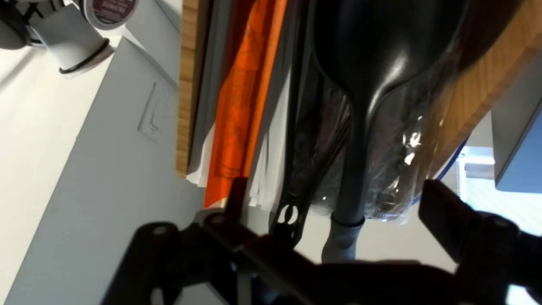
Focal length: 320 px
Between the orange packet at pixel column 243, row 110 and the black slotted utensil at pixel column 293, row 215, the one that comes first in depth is the orange packet.
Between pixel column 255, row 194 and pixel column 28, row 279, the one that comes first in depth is pixel column 255, row 194.
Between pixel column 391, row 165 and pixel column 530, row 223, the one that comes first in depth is pixel column 391, row 165.
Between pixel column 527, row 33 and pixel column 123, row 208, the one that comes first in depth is pixel column 527, row 33.
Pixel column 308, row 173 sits 22.3 centimetres from the camera.
